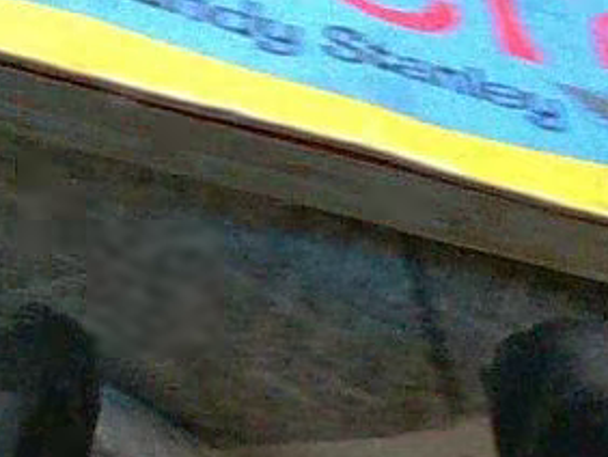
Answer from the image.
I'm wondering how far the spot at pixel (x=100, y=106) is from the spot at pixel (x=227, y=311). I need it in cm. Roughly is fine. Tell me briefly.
The distance is about 4 cm.

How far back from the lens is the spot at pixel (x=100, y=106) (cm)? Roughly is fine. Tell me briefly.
Approximately 10 cm.

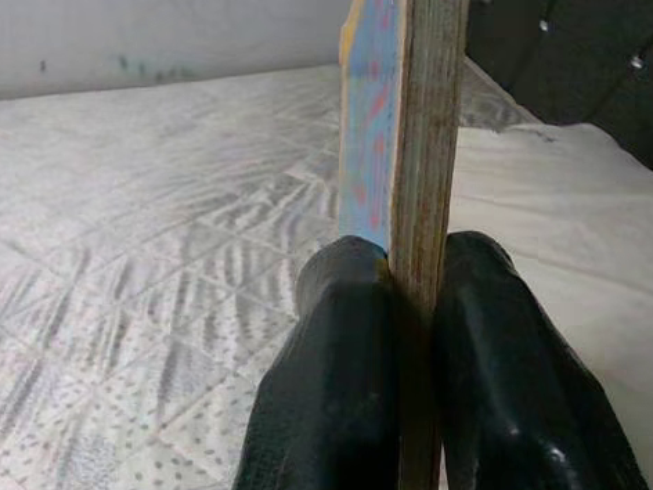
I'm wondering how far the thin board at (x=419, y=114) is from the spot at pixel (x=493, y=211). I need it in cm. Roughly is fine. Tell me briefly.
The distance is about 50 cm.

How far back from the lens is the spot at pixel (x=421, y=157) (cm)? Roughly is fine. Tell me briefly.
Approximately 8 cm.

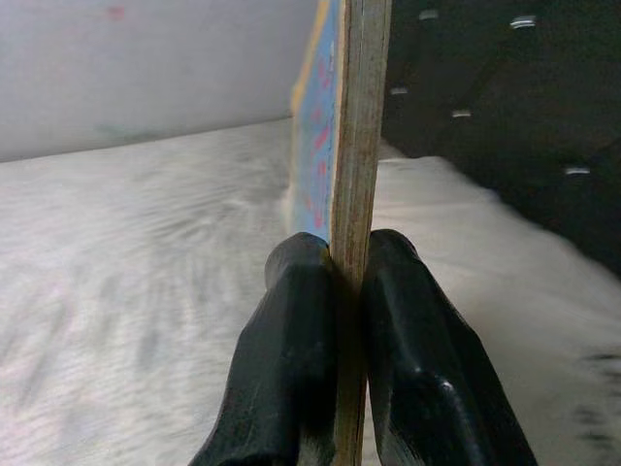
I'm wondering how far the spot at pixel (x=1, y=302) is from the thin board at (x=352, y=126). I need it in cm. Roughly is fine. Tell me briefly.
The distance is about 83 cm.

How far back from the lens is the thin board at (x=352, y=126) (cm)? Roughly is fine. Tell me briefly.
Approximately 8 cm.

